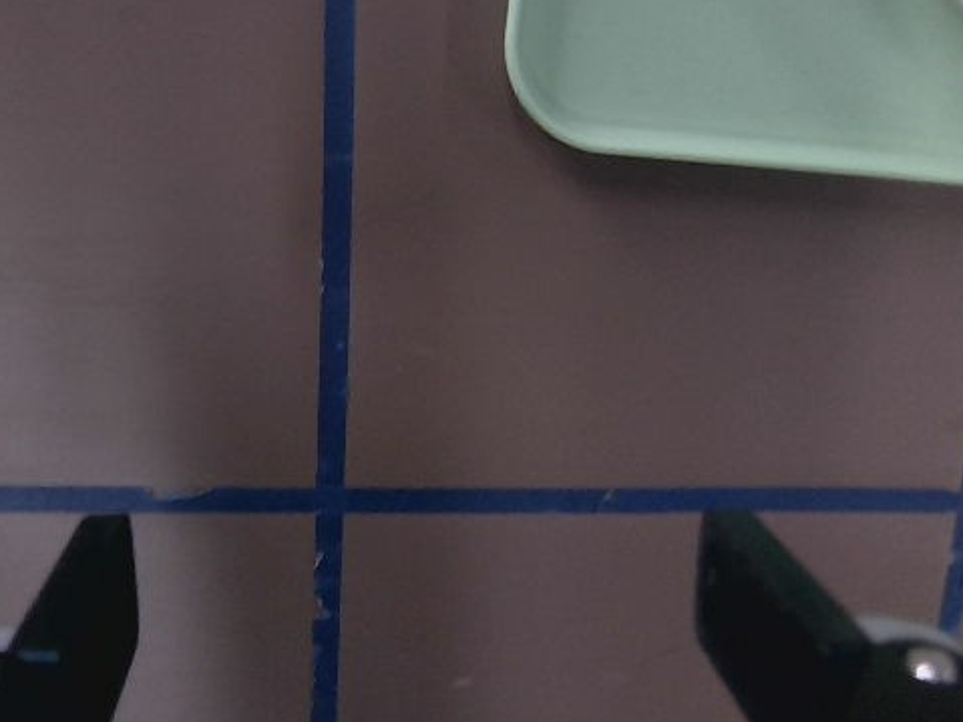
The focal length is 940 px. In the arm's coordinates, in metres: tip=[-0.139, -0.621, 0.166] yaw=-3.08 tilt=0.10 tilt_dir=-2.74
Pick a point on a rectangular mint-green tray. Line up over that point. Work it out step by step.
Rectangular mint-green tray: pixel (728, 1)
Where the gripper would land: (346, 342)
Offset right in the picture ≈ 0.125 m
Offset up in the picture ≈ 0.110 m
Picture right, in the arm's axes = (cos(yaw), sin(yaw)) = (cos(-3.08), sin(-3.08)) = (-0.998, -0.062)
Picture up, in the arm's axes = (-sin(yaw), cos(yaw)) = (0.062, -0.998)
Move = offset right × picture right + offset up × picture up = 0.125 × (-0.998, -0.062) + 0.110 × (0.062, -0.998) = (-0.118, -0.118) m
New position = tip + move = (-0.139, -0.621) + (-0.118, -0.118) = (-0.257, -0.739) m
Distance to move = √((-0.118)² + (-0.118)²) = 0.167 m
Lined up already (within 0.02 m)? 0.167 ≥ 0.02, so no
